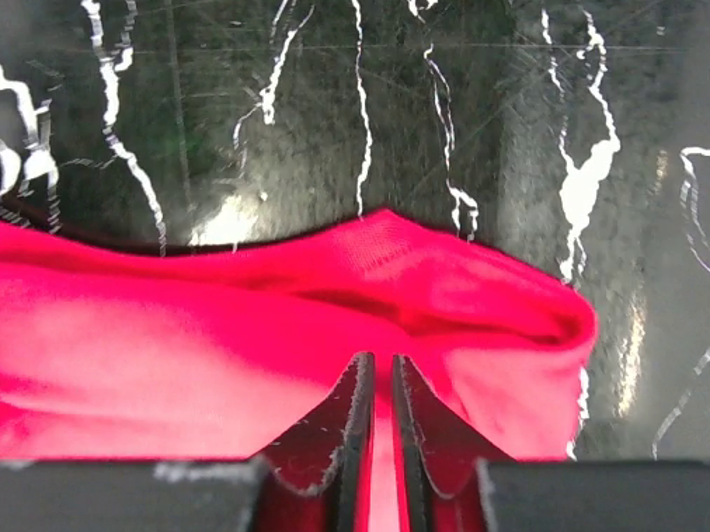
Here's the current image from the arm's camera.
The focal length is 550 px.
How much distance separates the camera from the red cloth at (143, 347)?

I'd estimate 17.8cm.

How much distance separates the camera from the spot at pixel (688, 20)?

I'd estimate 15.1cm.

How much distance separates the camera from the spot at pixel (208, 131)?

I'd estimate 17.6cm.

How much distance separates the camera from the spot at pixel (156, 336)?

I'd estimate 17.7cm.

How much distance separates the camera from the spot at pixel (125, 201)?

I'd estimate 18.6cm.

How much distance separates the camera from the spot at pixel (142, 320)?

I'd estimate 17.7cm.

